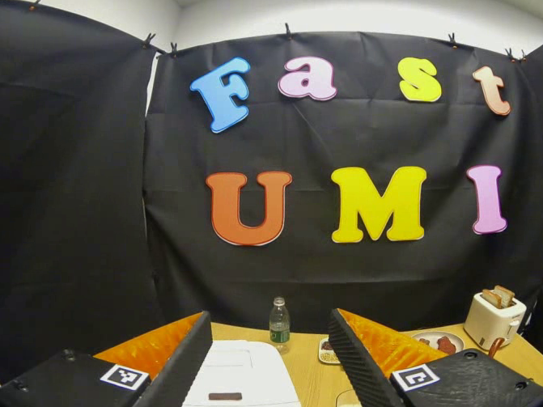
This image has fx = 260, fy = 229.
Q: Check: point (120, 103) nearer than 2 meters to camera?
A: yes
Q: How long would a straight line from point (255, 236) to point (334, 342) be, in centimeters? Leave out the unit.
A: 78.3
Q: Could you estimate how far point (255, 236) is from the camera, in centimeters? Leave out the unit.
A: 89.8
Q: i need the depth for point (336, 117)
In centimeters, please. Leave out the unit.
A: 84.8
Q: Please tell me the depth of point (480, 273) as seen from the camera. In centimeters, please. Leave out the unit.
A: 71.5
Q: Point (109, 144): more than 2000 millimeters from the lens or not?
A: no
